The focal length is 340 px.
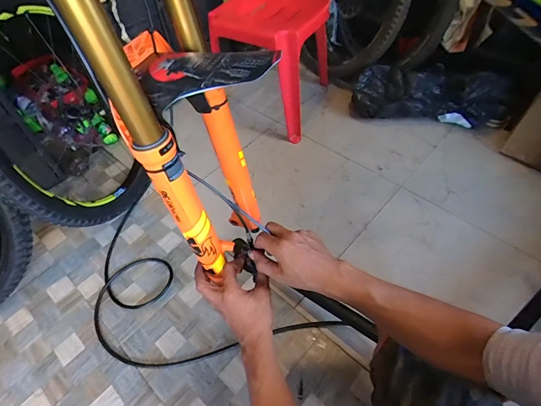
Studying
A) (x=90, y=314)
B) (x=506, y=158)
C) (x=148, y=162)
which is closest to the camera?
(x=148, y=162)

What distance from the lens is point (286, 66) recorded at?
3.925ft

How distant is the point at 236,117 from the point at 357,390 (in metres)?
1.129

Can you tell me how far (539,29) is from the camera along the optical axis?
347 millimetres

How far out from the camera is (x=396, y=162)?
128.2cm

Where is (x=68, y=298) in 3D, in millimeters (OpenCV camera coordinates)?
(-616, 292, 1030)

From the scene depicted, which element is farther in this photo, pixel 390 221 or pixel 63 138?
pixel 63 138

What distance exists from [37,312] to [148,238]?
0.379m

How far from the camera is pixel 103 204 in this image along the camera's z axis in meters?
1.088

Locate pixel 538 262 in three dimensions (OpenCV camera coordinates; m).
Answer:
(0.778, 0.174, 0.979)

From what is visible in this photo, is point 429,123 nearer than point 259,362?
No

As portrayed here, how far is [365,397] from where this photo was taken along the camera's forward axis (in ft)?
2.696

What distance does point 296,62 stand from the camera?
120.1 centimetres

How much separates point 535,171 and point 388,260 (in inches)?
27.01

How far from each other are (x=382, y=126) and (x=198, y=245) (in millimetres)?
1128

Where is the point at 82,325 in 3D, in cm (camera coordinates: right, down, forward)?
(-53.9, 35.2, 96.8)

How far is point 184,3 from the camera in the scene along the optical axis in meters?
0.415

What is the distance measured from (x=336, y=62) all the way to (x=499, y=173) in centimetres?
87.7

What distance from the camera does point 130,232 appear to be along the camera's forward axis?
3.843 ft

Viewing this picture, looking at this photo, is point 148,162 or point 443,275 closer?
point 148,162

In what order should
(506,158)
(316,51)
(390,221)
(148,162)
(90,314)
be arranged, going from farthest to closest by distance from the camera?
(316,51), (506,158), (390,221), (90,314), (148,162)

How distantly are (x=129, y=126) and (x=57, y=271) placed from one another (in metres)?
0.962

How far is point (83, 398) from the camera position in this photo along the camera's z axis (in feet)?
2.823
